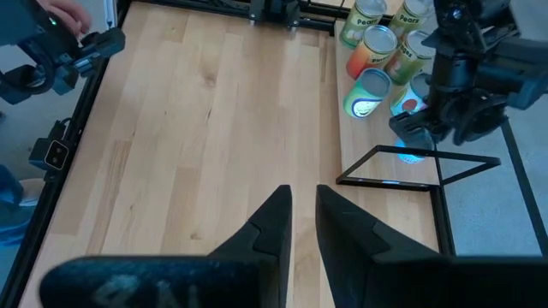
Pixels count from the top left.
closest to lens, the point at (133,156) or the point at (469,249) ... the point at (133,156)
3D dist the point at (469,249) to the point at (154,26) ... 172cm
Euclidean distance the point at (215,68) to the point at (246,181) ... 28cm
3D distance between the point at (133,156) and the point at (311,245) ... 38cm
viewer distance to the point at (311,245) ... 51cm
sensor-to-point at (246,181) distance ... 54cm
